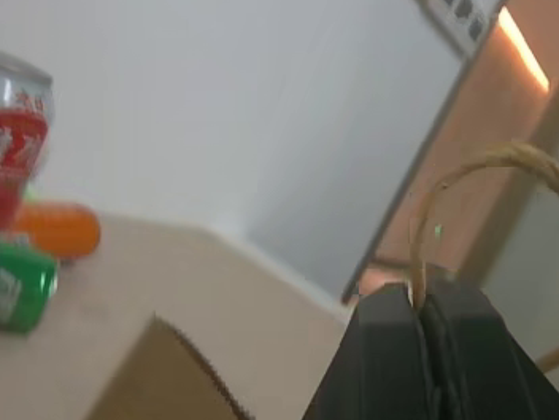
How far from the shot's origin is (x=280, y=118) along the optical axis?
0.948m

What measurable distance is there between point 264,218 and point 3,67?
2.314 feet

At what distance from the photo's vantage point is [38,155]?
35.9 cm

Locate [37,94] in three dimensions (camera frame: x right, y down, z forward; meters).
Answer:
(-0.123, -0.058, 0.346)

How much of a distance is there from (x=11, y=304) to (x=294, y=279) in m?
0.528

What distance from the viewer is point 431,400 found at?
0.206ft

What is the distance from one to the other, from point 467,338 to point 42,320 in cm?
45.4

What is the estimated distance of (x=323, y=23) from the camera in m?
0.929

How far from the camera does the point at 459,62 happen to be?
1.257m

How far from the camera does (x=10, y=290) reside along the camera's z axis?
1.411ft

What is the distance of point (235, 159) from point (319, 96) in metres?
0.175

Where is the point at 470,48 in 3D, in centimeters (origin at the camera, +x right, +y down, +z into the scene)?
(38.8, -32.7, 126.5)

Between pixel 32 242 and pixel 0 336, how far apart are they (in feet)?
0.360

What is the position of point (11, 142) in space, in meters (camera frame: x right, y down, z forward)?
(-0.133, -0.033, 0.337)

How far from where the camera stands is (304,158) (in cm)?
102.4

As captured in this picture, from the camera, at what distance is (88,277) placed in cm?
59.0

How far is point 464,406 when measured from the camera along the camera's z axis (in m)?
0.060
